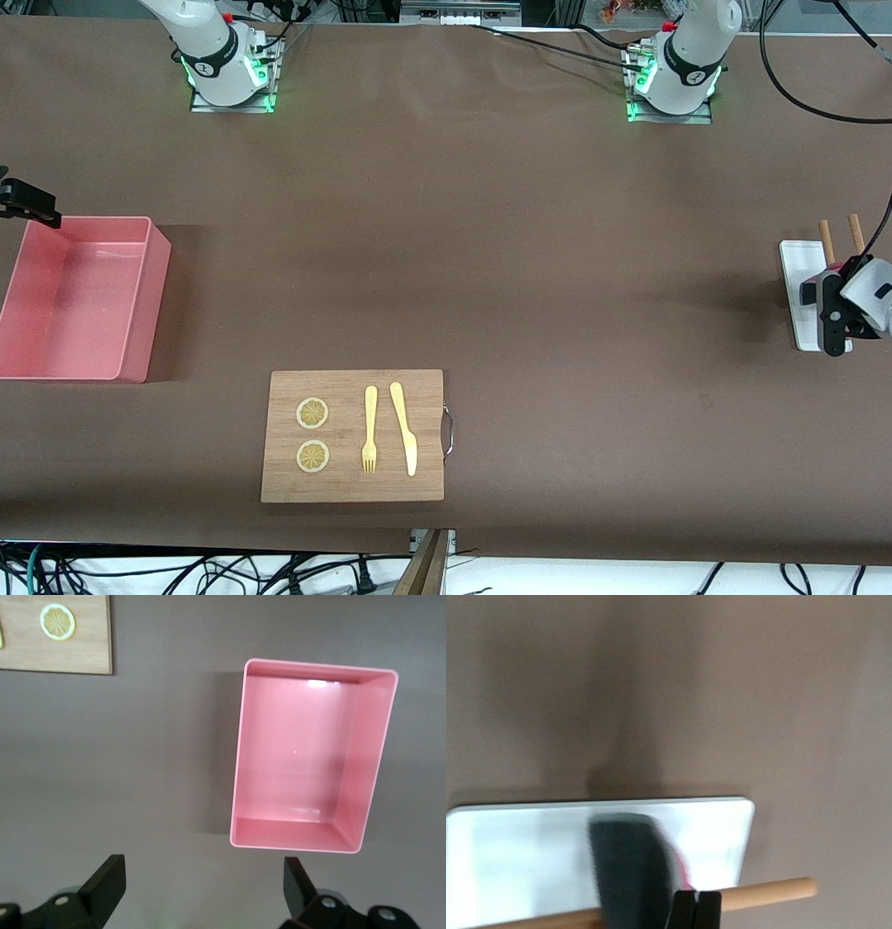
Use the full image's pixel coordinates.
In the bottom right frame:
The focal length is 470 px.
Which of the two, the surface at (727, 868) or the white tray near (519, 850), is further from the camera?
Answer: The surface at (727, 868) is the farther one.
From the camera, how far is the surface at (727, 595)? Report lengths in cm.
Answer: The surface at (727, 595) sits about 34.7 centimetres away.
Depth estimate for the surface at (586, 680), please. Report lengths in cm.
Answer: 33.0 centimetres.
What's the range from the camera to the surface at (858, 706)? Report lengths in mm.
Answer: The surface at (858, 706) sits about 441 millimetres away.
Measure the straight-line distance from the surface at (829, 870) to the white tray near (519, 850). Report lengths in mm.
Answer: They're about 332 millimetres apart.
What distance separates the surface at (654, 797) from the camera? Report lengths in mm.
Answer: That's 385 millimetres.
